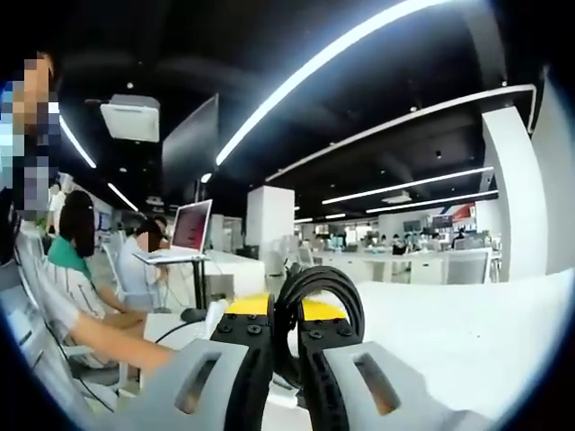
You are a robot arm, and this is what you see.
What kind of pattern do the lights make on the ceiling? They form long, bright white lines across the dark ceiling.
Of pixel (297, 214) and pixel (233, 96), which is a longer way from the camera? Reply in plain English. Of pixel (297, 214) and pixel (233, 96), the one with the larger depth is pixel (297, 214).
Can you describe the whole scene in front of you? You are in a large open-plan office with a dark ceiling, long strip lights and white desks. A looped black cable is at your gripper, and several people are sitting on the left near a screen on a stand. More desks and people are visible in the background.
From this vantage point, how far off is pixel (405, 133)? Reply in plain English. Pixel (405, 133) has a depth from the camera of 248 cm.
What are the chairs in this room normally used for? Sitting on.
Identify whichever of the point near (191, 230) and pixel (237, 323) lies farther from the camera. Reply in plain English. Comparing pixel (237, 323) and the point near (191, 230), the more distant object is the point near (191, 230).
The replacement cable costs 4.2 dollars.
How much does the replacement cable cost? 4.2 dollars.
